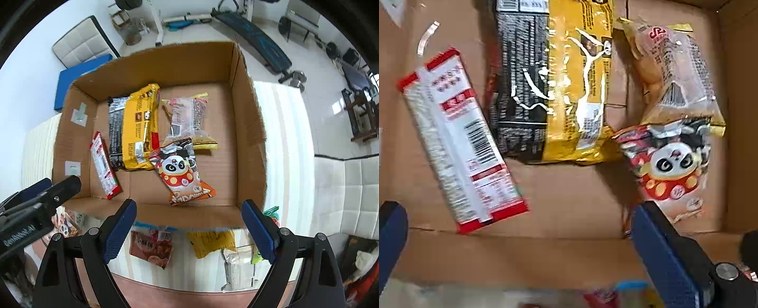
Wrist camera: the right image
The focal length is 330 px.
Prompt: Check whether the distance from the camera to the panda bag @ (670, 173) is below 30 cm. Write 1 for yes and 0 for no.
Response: 1

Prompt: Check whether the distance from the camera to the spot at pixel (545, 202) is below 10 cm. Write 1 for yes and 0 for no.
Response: 0

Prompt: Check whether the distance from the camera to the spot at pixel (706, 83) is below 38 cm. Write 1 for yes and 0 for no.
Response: 1

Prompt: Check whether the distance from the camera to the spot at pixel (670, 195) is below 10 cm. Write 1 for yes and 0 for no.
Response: 0

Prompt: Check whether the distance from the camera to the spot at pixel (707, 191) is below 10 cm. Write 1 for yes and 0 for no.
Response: 0

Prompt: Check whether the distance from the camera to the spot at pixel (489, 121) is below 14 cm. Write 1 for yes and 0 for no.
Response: 0

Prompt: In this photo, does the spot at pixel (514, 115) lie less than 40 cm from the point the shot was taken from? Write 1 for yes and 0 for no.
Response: 1

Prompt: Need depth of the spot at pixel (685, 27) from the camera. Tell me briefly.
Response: 26.8 cm from the camera.

